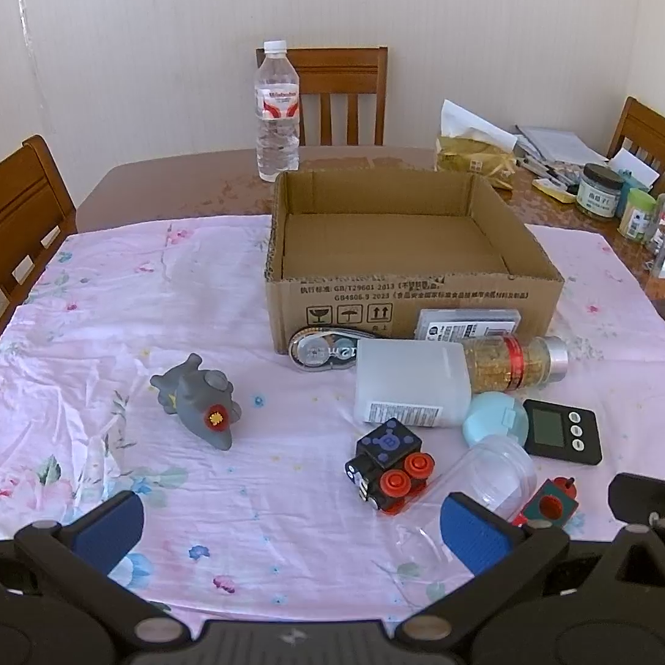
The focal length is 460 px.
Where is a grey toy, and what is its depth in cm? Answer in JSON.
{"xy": [197, 394], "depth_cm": 29.4}
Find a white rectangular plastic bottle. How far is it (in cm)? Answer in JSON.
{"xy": [412, 381], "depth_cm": 31.3}
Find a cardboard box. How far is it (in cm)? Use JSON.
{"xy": [367, 248], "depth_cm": 47.7}
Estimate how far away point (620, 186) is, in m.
0.520
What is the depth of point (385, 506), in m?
0.282
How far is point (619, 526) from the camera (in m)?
0.260
